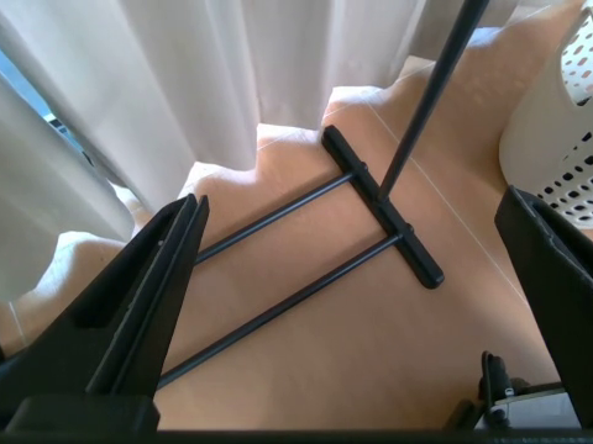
### Give the depth of point <479, 201> relative to the camera. A rough figure will do. Reply in plain English.
Point <479, 201> lies at roughly 86 cm from the camera.

### How far does the camera sit from point <536, 32>? A rough figure will do. Reply in plain English.
Point <536, 32> lies at roughly 106 cm from the camera.

### Point <304, 195> — depth? A rough figure will do. Reply in plain English.
The depth of point <304, 195> is 85 cm.

### Distance from camera to point <281, 130> minus distance to point <208, 387>: what is it? A rough figure will do. Reply in plain English.
Seen from the camera, point <281, 130> lies further off than point <208, 387> by about 20 cm.

### For this image, determine the depth of point <591, 220>. A rough figure will do. Reply in plain English.
Measured from the camera, point <591, 220> is 76 cm away.

